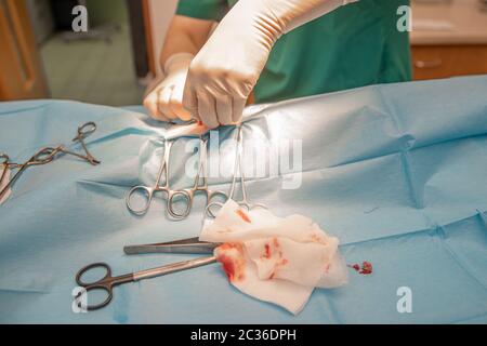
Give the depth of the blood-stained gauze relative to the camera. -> around 559 mm
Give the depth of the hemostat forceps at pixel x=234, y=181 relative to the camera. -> around 642 mm
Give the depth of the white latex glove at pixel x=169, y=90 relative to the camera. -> around 732 mm
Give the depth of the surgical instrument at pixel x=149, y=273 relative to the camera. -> around 562 mm
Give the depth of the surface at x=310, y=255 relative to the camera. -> around 548 mm
